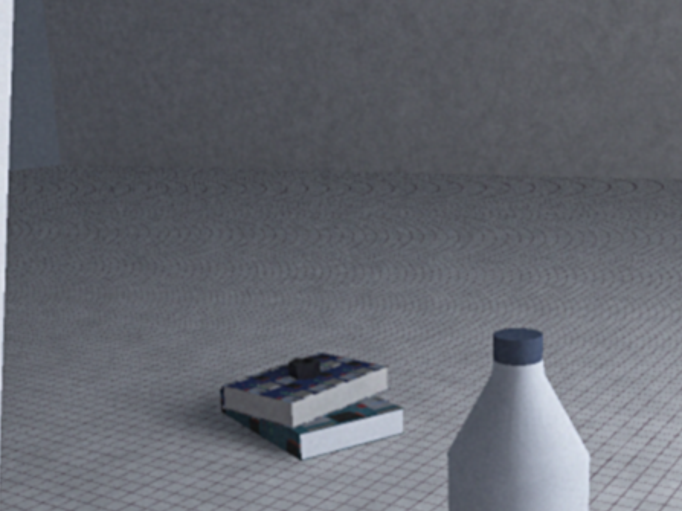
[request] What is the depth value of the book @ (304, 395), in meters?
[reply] Approximately 1.27 m
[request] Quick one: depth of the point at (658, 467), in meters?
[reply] Approximately 1.16 m
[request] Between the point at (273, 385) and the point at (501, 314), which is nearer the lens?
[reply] The point at (273, 385)
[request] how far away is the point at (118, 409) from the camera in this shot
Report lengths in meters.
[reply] Approximately 1.46 m
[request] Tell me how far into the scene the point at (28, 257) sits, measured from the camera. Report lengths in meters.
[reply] Approximately 2.82 m
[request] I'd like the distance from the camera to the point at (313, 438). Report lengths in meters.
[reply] Approximately 1.24 m
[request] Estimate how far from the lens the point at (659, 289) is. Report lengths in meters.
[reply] Approximately 2.09 m
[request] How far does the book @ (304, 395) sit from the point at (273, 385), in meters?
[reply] Approximately 0.07 m
